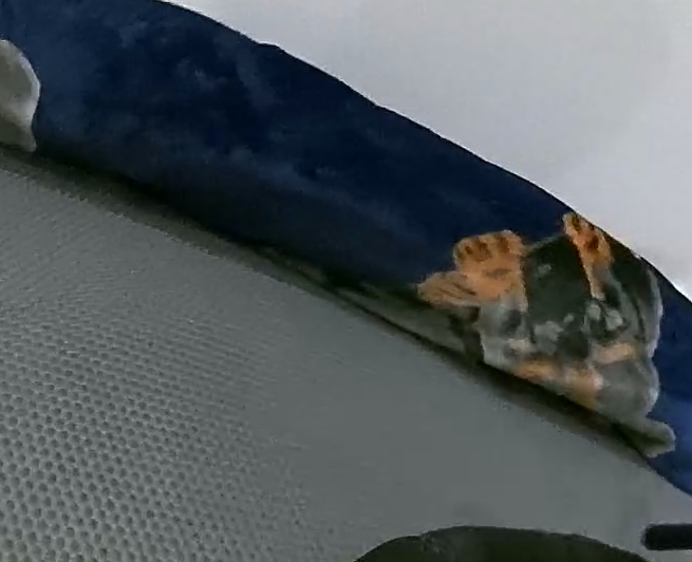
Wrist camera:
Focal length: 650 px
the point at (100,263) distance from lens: 332 millimeters
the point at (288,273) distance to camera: 421 millimeters
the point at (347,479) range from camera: 324 millimeters
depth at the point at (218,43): 359 millimeters
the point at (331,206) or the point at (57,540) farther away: the point at (331,206)
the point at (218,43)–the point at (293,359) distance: 189 millimeters
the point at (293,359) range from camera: 367 millimeters
